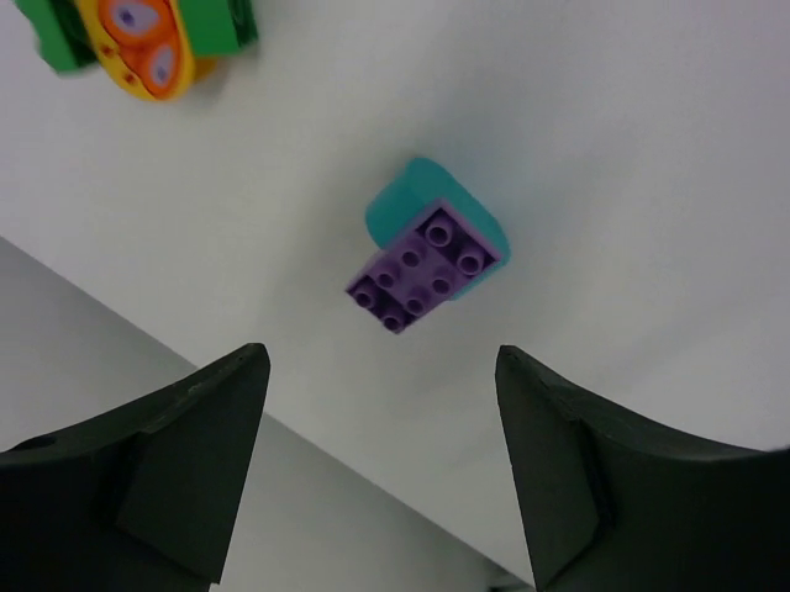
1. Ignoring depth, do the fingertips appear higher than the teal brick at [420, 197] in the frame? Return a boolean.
False.
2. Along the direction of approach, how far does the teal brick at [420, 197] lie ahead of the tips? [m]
0.072 m.
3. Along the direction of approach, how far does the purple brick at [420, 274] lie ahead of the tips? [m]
0.047 m.
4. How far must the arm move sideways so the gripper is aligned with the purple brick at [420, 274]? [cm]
Right by 1.4 cm.
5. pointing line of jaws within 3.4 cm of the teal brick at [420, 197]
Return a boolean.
True
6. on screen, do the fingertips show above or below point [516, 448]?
Above.
